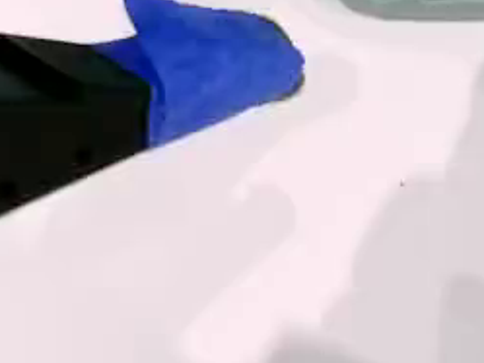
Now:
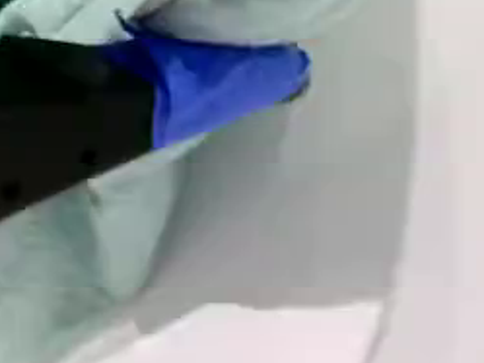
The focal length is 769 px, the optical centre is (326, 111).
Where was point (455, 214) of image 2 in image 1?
out of view
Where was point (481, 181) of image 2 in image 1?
out of view
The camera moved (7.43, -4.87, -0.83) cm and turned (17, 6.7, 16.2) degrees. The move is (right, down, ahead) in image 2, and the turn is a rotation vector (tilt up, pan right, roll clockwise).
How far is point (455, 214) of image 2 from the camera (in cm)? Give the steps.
In image 1: out of view, so can't triangulate
Estimated depth ≈ 14.0 cm
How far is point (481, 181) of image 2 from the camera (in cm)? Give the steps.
In image 1: out of view, so can't triangulate
Estimated depth ≈ 13.9 cm
